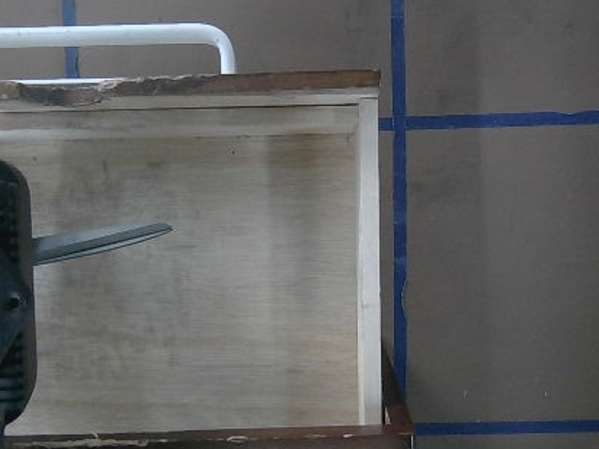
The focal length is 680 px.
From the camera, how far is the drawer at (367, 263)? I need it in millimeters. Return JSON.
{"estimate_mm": 353}
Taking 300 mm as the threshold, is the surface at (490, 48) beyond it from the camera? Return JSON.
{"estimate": true}
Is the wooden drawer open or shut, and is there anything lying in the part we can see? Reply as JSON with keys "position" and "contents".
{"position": "open", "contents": "empty"}
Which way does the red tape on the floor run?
The tape is blue, not red, and it runs in both directions, crossing like a grid.
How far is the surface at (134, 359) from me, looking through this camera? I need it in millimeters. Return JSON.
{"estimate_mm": 399}
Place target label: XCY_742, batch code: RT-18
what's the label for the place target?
XCY_742
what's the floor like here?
plain brown floor marked with tape lines
